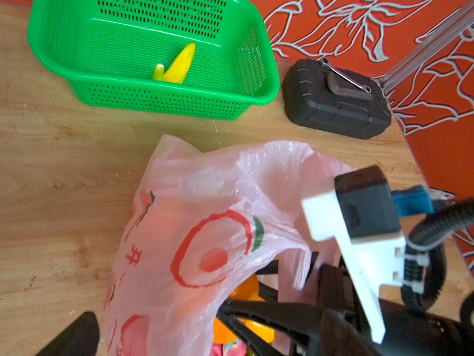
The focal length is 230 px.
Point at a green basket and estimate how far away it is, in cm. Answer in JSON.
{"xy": [101, 34], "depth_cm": 44.6}
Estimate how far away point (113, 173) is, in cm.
36.2
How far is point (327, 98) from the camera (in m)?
0.49
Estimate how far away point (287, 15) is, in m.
0.54
